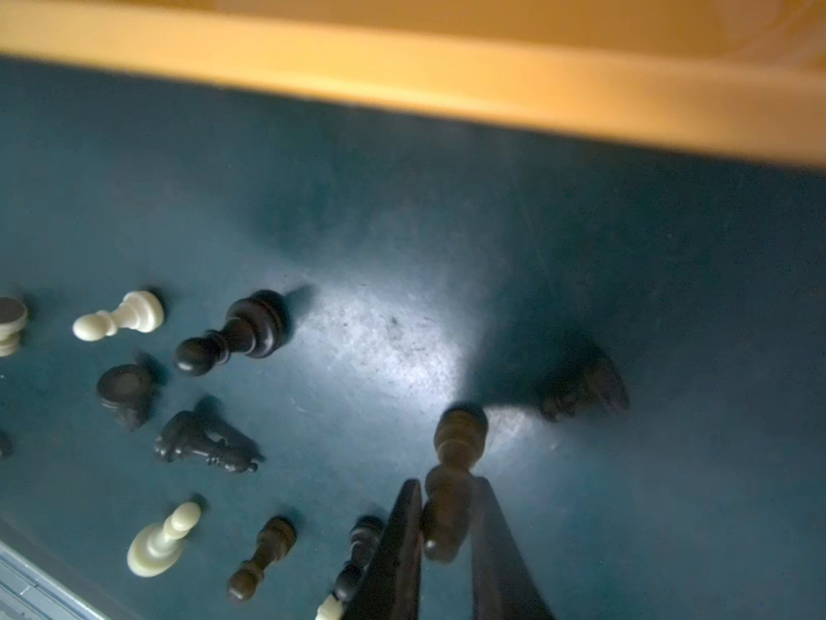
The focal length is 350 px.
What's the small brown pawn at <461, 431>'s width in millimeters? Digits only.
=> 13
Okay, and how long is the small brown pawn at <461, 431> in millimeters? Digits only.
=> 44
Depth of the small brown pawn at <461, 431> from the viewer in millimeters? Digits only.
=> 113
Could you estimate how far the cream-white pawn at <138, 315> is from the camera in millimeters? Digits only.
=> 136
